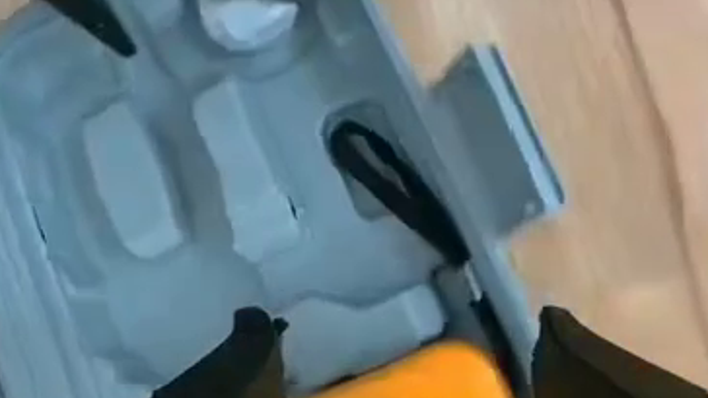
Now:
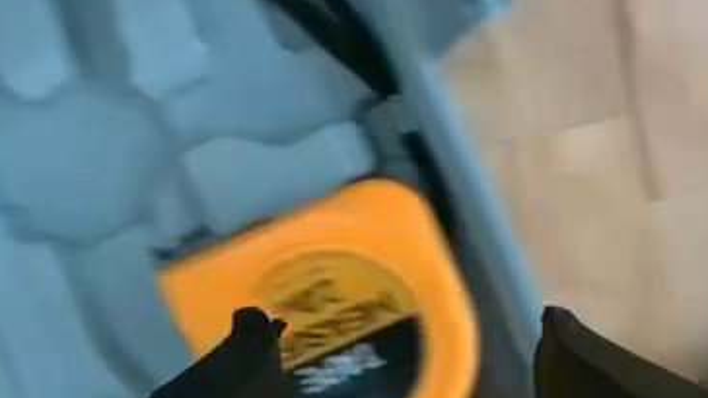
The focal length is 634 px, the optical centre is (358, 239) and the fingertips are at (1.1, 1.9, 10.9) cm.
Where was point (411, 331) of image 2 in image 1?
out of view
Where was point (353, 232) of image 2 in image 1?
[425, 391]
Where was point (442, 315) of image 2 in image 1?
out of view
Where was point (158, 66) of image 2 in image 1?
[256, 235]
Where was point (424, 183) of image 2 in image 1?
[492, 344]
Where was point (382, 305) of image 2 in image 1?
out of view
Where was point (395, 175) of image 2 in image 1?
[464, 336]
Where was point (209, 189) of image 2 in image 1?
[297, 346]
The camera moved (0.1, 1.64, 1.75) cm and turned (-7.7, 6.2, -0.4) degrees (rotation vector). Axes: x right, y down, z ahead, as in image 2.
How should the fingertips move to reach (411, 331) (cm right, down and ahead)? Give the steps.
In image 1: out of view, so can't triangulate
Estimated depth ≈ 12.9 cm
Right of the camera = (x - centre x) * depth / focal length = (411 - 358) * 12.9 / 634 = 1.1 cm
Down from the camera = (y - centre y) * depth / focal length = (331 - 239) * 12.9 / 634 = 1.9 cm
Offset = (right, down, depth) - fingertips = (1.1, 1.9, 12.9) - (1.1, 1.9, 10.9) = (0.0, 0.0, 2.0) cm
Between the fingers? no
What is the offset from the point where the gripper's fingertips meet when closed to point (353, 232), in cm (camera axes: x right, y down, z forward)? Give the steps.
In image 1: (425, 391)
Lens distortion: small
Corrected for the turn = (425, 391) rotated by (7.7, -6.2, 0.4) degrees = (355, 303)
Disparity in y = 303 - 232 = 71 px
Pixels from centre = 303 - 239 = 64 px
Depth = (focal length * move down - pixels from centre * move ahead) / disparity = (634 * 1.64 - 64 * 1.75) / 71 = (1039.76 - 112) / 71 = 927.76 / 71 = 13.1 cm
Right of the camera = (x - centre x) * depth / focal length = (353 - 358) * 13.1 / 634 = -0.1 cm
Down from the camera = (y - centre y) * depth / focal length = (232 - 239) * 13.1 / 634 = -0.1 cm
Offset = (right, down, depth) - fingertips = (-0.1, -0.1, 13.1) - (1.1, 1.9, 10.9) = (-1.2, -2.0, 2.2) cm
Between the fingers? no
